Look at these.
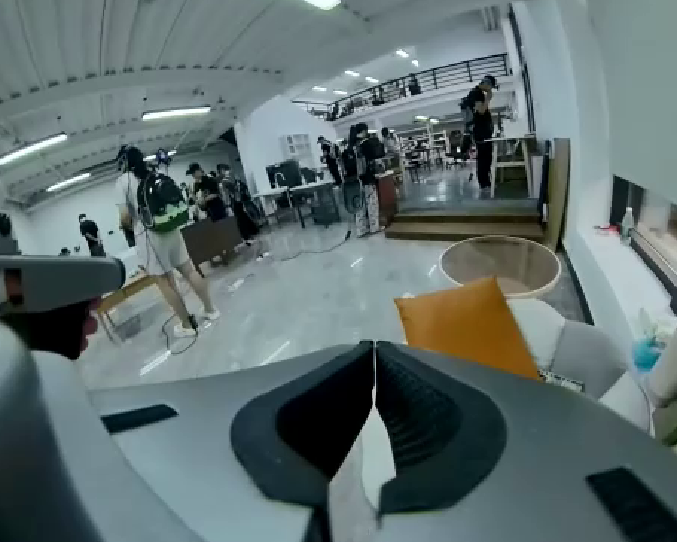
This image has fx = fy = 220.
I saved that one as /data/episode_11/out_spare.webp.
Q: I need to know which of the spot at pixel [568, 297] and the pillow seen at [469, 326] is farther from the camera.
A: The spot at pixel [568, 297]
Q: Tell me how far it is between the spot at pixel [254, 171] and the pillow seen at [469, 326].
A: 524 centimetres
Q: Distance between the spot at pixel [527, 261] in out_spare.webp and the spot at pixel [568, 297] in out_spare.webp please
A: 50 centimetres
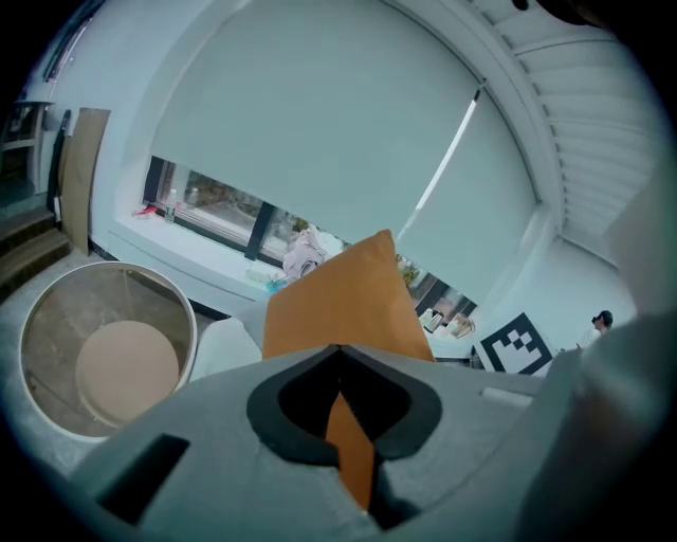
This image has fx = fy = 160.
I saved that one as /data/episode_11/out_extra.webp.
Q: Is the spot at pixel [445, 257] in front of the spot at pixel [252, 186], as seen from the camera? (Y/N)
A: N
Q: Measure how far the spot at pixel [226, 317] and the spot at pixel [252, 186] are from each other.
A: 79 centimetres
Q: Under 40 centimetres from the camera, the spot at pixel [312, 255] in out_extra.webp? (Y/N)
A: N
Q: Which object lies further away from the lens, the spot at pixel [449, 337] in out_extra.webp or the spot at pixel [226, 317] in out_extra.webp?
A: The spot at pixel [449, 337] in out_extra.webp
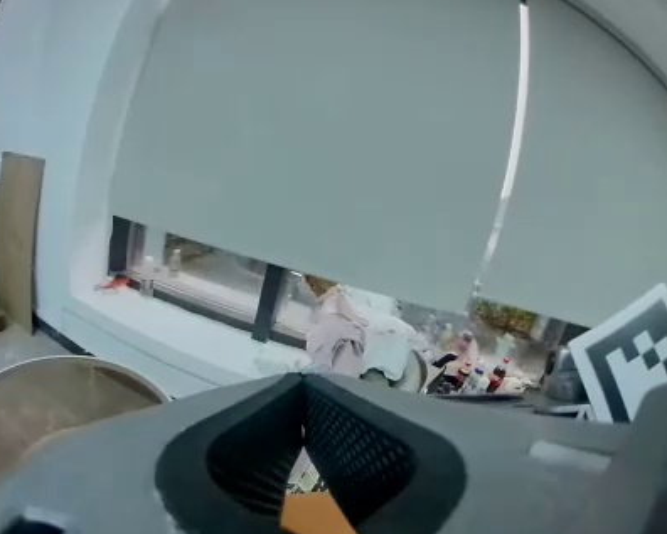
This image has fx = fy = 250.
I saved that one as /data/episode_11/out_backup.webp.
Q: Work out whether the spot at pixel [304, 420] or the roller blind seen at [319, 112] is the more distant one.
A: The roller blind seen at [319, 112]
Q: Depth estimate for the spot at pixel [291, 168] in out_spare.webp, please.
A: 447 centimetres
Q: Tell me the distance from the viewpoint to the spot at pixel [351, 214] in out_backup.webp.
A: 95 centimetres
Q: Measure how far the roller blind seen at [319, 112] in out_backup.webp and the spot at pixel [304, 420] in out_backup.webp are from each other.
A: 101 centimetres
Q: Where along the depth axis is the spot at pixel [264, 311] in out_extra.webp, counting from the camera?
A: 65 centimetres
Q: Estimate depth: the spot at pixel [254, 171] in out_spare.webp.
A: 469 centimetres
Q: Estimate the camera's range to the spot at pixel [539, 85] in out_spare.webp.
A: 138 centimetres
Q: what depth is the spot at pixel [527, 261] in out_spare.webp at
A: 101 centimetres
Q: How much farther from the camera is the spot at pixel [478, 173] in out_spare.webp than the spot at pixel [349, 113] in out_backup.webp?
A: 176 centimetres
